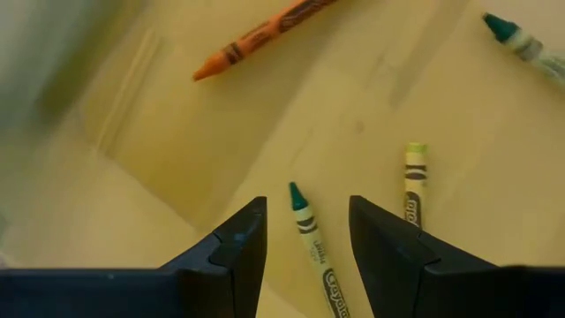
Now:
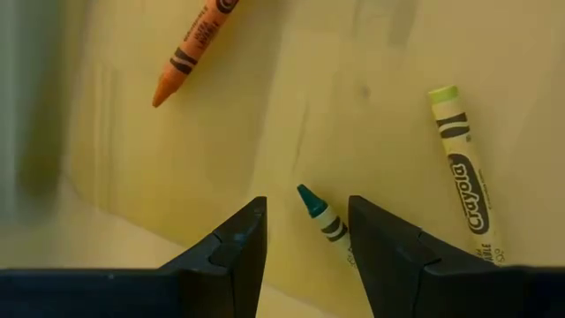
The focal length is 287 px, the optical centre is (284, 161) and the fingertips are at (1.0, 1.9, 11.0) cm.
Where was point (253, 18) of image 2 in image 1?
[295, 47]
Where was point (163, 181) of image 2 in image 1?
[172, 145]
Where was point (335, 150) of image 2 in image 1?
[325, 163]
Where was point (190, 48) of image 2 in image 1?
[243, 46]
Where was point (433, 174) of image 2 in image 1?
[391, 202]
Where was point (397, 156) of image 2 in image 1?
[369, 181]
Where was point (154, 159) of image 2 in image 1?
[171, 124]
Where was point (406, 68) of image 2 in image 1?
[395, 121]
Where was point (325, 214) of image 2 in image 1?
[305, 210]
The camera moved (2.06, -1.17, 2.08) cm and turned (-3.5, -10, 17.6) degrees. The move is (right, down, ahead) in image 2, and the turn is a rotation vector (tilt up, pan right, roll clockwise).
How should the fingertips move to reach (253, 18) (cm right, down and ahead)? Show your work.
Match in image 1: (295, 47)
Lens distortion: small
Without the rotation = (295, 47) rotated by (3.5, 10, -17.6) degrees = (307, 19)
Disparity in x = 307 - 253 = 54 px
Pixels from centre = 307 - 284 = 23 px
Depth = (focal length * move right - pixels from centre * move ahead) / disparity = (287 * 2.06 - 23 * 2.08) / 54 = (591.22 - 47.84) / 54 = 543.38 / 54 = 10.1 cm
Right of the camera = (x - centre x) * depth / focal length = (253 - 284) * 10.1 / 287 = -1.1 cm
Down from the camera = (y - centre y) * depth / focal length = (18 - 161) * 10.1 / 287 = -5.0 cm
Offset = (right, down, depth) - fingertips = (-1.1, -5.0, 10.1) - (1.0, 1.9, 11.0) = (-2.1, -6.9, -0.9) cm
Would the fingertips close on that exact spot? no
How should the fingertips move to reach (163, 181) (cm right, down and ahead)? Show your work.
Match in image 1: (172, 145)
Lens distortion: small
Without the rotation = (172, 145) rotated by (3.5, 10, -17.6) degrees = (223, 154)
Disparity in x = 223 - 163 = 60 px
Pixels from centre = 223 - 284 = -61 px
Depth = (focal length * move right - pixels from centre * move ahead) / disparity = (287 * 2.06 - (-61) * 2.08) / 60 = (591.22 - (-126.88)) / 60 = 718.1 / 60 = 12.0 cm
Right of the camera = (x - centre x) * depth / focal length = (163 - 284) * 12.0 / 287 = -5.1 cm
Down from the camera = (y - centre y) * depth / focal length = (181 - 161) * 12.0 / 287 = 0.8 cm
Offset = (right, down, depth) - fingertips = (-5.1, 0.8, 12.0) - (1.0, 1.9, 11.0) = (-6.1, -1.1, 1.0) cm
Would the fingertips close on that exact spot? no
